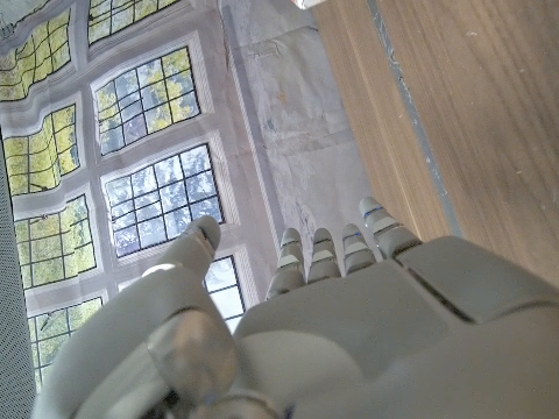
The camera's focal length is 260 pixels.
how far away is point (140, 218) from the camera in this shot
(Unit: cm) The depth is 58 cm.
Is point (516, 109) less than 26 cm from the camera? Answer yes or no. Yes
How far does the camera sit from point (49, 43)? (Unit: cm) I'd estimate 73 cm.
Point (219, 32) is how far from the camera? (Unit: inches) 24 in from the camera.
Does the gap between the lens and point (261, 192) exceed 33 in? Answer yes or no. No
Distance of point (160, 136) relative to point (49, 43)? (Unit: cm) 48 cm
